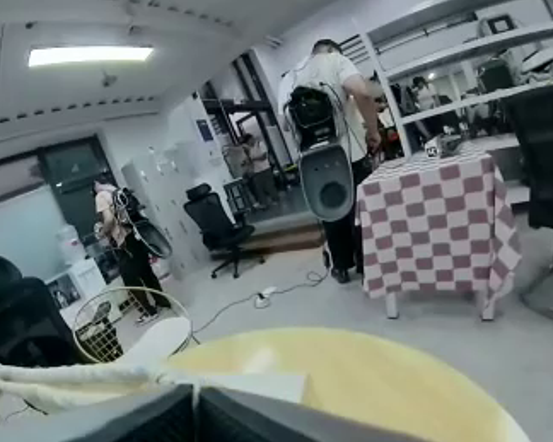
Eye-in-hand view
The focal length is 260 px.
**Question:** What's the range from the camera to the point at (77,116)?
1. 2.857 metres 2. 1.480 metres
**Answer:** 1. 2.857 metres

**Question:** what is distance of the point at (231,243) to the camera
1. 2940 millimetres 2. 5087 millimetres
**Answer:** 1. 2940 millimetres

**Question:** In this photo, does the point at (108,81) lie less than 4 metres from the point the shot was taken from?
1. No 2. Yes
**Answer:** 2. Yes

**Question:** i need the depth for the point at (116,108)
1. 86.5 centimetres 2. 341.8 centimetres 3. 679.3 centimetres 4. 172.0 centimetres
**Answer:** 2. 341.8 centimetres

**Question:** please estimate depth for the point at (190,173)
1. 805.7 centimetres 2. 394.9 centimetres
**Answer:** 2. 394.9 centimetres

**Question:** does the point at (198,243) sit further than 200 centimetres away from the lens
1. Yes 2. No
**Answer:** 1. Yes

